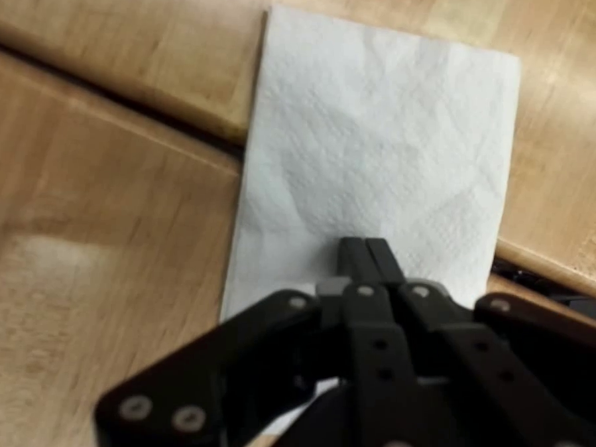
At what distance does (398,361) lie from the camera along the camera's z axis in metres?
0.094

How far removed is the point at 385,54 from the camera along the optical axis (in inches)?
6.49

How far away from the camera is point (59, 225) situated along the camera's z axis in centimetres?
14.9

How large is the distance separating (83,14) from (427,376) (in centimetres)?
13.5

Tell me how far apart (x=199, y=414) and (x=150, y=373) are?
1.4cm

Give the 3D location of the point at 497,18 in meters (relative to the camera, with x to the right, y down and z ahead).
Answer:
(0.071, -0.073, 0.175)

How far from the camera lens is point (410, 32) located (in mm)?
167

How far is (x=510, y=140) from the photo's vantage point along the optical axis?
0.183m

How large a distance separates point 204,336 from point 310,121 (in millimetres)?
84

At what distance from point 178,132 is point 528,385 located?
11.9 cm

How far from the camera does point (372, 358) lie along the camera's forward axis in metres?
0.094

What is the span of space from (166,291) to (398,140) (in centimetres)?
9.4

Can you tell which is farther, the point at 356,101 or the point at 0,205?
the point at 356,101

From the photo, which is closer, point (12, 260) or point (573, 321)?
point (573, 321)

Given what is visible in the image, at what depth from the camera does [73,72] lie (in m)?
0.144

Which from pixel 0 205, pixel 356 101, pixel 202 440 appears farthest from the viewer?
pixel 356 101

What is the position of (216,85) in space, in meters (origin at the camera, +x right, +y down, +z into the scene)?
(-0.026, -0.044, 0.154)

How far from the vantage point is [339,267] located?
0.167 m

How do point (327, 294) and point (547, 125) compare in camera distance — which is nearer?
point (327, 294)

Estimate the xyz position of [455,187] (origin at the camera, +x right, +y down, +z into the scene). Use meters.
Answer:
(0.056, -0.013, 0.177)

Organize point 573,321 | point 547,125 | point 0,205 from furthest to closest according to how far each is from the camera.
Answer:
point 547,125 > point 0,205 > point 573,321

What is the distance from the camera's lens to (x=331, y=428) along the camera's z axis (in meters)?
0.085

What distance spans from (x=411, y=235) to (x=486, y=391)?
91 millimetres
